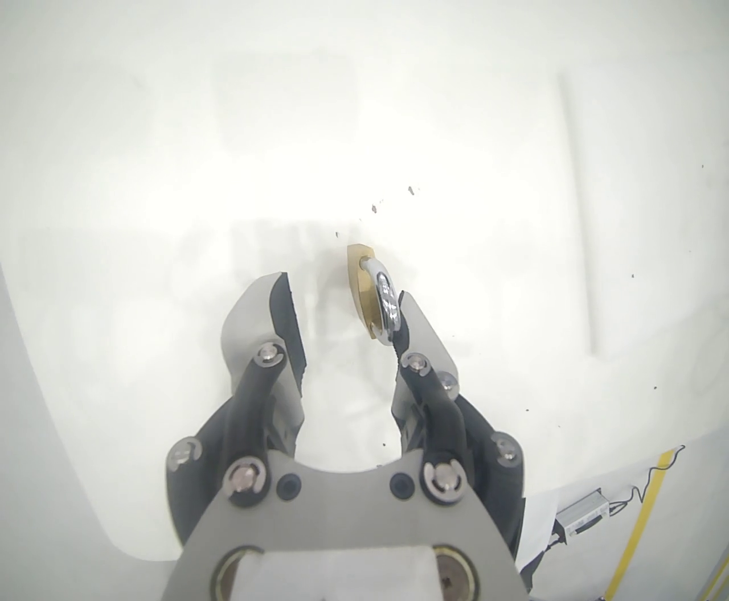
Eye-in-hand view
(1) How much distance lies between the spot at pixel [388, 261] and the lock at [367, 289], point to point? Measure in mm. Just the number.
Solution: 43
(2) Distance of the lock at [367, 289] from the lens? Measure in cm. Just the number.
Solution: 12.0
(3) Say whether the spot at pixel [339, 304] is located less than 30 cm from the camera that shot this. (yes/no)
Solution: Yes.
